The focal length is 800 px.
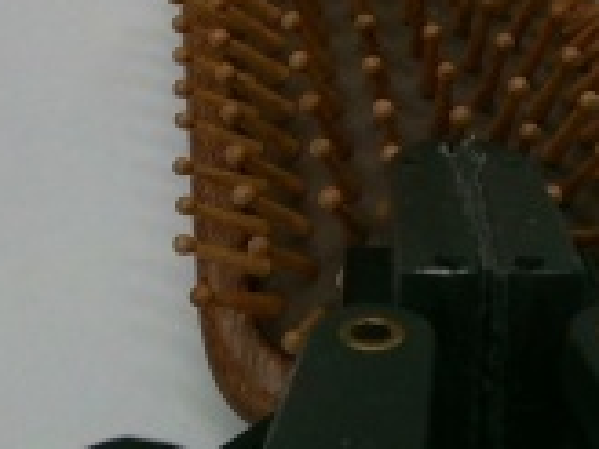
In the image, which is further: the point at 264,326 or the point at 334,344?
the point at 264,326

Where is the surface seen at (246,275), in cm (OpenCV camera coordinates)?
(-0.7, 0.7, 10.7)

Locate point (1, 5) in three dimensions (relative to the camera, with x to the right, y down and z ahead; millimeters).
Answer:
(-69, -52, 191)

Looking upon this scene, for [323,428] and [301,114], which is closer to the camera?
[323,428]

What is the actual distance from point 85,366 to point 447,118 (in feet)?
0.244

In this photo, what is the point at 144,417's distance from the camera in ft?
0.444

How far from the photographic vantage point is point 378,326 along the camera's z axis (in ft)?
0.237

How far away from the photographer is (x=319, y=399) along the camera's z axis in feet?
0.208

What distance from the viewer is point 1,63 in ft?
0.595

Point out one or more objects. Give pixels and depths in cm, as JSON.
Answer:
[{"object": "hairbrush", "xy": [421, 49], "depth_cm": 14.9}]

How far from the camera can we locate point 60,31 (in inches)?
7.27

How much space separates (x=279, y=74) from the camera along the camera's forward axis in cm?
13.7

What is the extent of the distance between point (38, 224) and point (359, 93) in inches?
2.61

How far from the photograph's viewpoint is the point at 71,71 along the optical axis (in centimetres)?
17.7

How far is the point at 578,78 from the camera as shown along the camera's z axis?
0.126 m

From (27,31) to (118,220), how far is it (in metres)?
0.060

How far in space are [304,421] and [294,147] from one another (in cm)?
7.1

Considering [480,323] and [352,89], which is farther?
[352,89]
